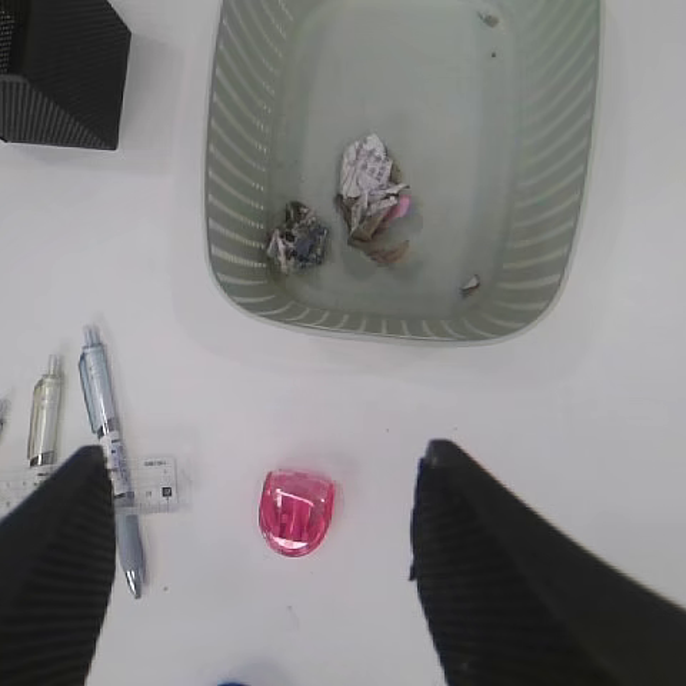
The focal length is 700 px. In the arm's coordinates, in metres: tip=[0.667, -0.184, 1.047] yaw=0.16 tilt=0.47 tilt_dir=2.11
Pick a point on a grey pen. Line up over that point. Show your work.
Grey pen: at (93, 363)
Where the gripper would land: (340, 368)
Error right in the image ≈ -0.136 m
Error up in the image ≈ 0.003 m
Image right, in the arm's axes = (cos(yaw), sin(yaw)) = (cos(0.16), sin(0.16)) = (0.987, 0.159)
Image up, in the arm's axes = (-sin(yaw), cos(yaw)) = (-0.159, 0.987)
Move = error right · image right + error up · image up = -0.136 · (0.987, 0.159) + 0.003 · (-0.159, 0.987) = (-0.135, -0.019) m
New position = tip + move = (0.667, -0.184) + (-0.135, -0.019) = (0.532, -0.203) m
Length of the move = √((-0.135)² + (-0.019)²) = 0.136 m
Already lined up (within 0.02 m)? 0.136 ≥ 0.02, so no
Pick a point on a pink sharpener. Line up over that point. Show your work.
Pink sharpener: at (296, 503)
Where the gripper would land: (340, 368)
Error right in the image ≈ -0.021 m
Error up in the image ≈ -0.068 m
Image right, in the arm's axes = (cos(yaw), sin(yaw)) = (cos(0.16), sin(0.16)) = (0.987, 0.159)
Image up, in the arm's axes = (-sin(yaw), cos(yaw)) = (-0.159, 0.987)
Move = error right · image right + error up · image up = -0.021 · (0.987, 0.159) + (-0.068) · (-0.159, 0.987) = (-0.010, -0.070) m
New position = tip + move = (0.667, -0.184) + (-0.010, -0.070) = (0.657, -0.254) m
Length of the move = √((-0.010)² + (-0.070)²) = 0.071 m
Already lined up (within 0.02 m)? 0.071 ≥ 0.02, so no
